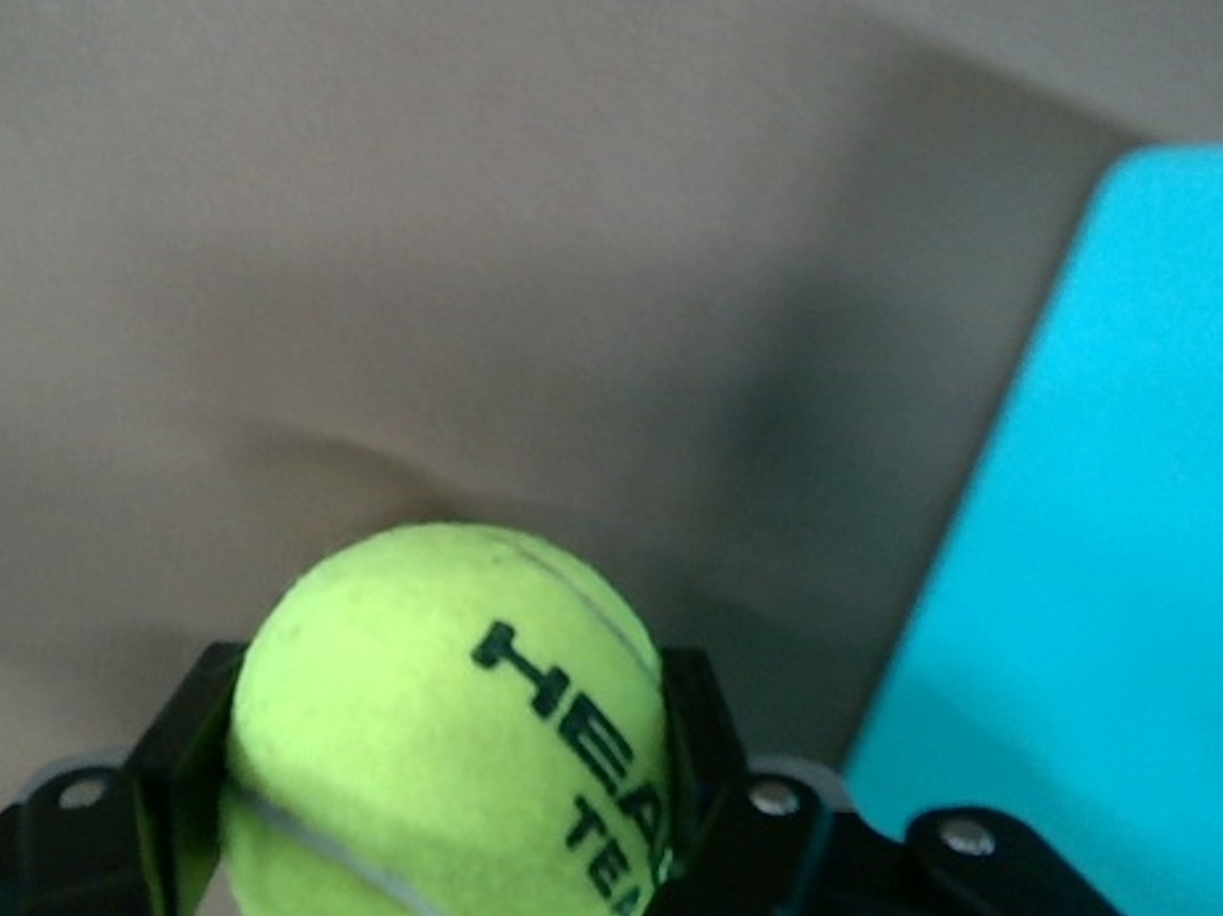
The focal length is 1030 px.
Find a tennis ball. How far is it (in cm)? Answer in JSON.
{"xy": [451, 784], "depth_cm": 11.6}
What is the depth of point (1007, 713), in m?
0.171
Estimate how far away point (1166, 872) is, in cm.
13.6
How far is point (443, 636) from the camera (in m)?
0.125
